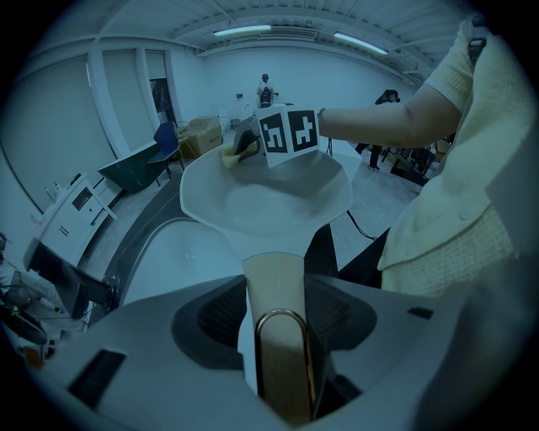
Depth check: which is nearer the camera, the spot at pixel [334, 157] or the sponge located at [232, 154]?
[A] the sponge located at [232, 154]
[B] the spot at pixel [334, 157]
A
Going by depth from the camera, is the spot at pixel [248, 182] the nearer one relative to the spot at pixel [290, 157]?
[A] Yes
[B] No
B
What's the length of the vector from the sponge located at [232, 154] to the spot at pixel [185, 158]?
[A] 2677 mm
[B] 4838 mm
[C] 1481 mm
A
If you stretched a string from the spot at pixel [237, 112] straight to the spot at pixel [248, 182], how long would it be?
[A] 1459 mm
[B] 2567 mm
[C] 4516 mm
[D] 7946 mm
C
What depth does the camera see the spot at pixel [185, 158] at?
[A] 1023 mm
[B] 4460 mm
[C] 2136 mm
C
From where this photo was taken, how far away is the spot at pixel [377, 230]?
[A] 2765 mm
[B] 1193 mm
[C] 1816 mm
B
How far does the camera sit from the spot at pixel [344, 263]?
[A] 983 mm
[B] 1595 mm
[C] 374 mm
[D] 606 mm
A
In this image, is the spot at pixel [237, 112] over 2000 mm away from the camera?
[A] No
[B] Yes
B
